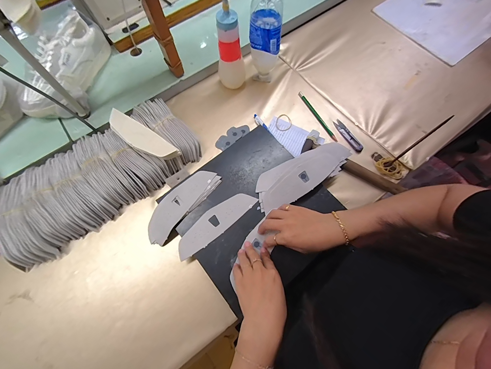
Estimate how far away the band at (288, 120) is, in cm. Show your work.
Edges: (283, 114), (283, 131)
Real size ≈ 4.4 cm
Size in the image = 131 - 114 = 17 px
Focal length ≈ 220 px
Distance from the camera = focal length · real size / size in the image = 220 · 4.4 / 17 = 56.9 cm
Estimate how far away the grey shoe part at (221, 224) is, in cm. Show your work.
Edges: (179, 259), (251, 196)
Real size ≈ 19.9 cm
Size in the image = √((251 - 179)² + (259 - 196)²) = 96 px
Distance from the camera = focal length · real size / size in the image = 220 · 19.9 / 96 = 45.6 cm
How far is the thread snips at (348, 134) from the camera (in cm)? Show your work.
Edges: (335, 121), (361, 151)
Real size ≈ 9.8 cm
Size in the image = √((361 - 335)² + (151 - 121)²) = 40 px
Distance from the camera = focal length · real size / size in the image = 220 · 9.8 / 40 = 53.9 cm
